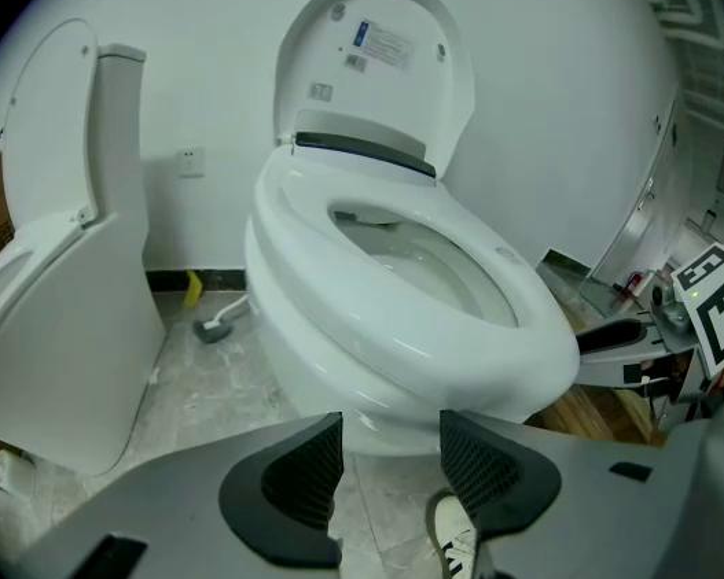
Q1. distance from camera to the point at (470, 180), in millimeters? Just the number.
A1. 643

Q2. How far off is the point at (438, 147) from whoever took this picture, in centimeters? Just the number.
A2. 44.1

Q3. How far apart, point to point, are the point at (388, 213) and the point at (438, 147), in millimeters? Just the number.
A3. 273

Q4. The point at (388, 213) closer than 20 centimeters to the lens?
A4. no

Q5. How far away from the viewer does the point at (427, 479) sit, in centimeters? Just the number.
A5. 33.5

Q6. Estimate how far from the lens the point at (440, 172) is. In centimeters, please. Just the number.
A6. 45.6

